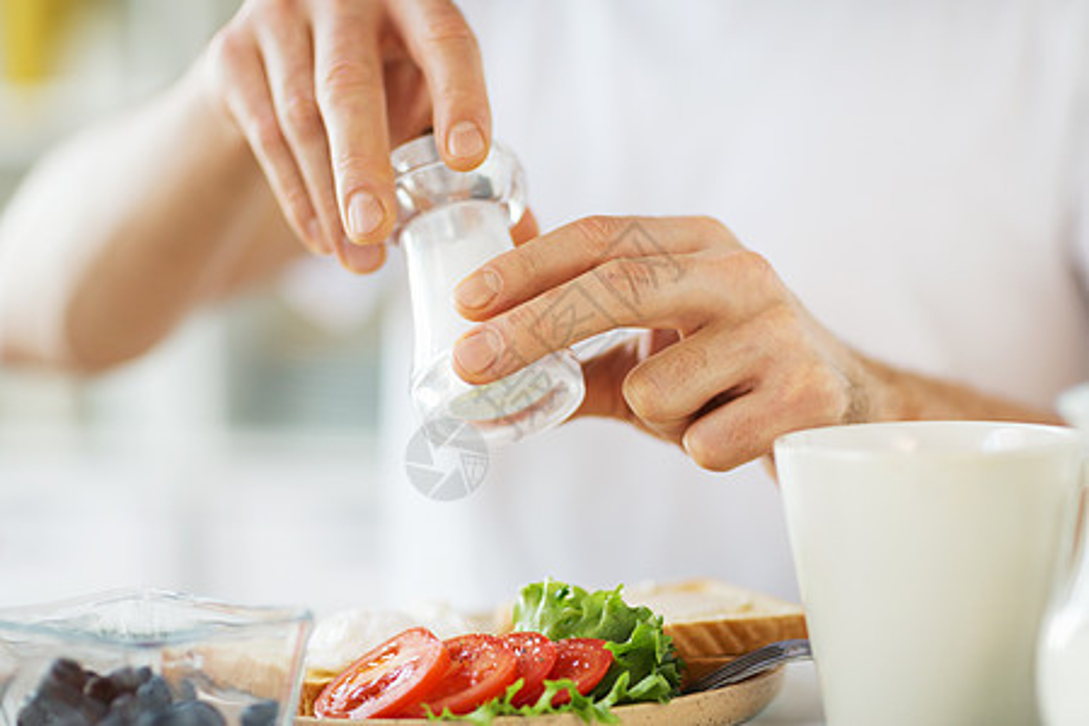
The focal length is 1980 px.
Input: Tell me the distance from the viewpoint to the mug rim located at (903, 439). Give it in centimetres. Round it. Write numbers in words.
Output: sixty-seven centimetres
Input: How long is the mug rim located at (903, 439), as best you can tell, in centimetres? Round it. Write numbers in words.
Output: ten centimetres
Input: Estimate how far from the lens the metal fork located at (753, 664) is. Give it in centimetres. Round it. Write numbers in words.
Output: seventy centimetres
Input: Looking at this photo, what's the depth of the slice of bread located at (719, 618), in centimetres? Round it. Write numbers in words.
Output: seventy-seven centimetres
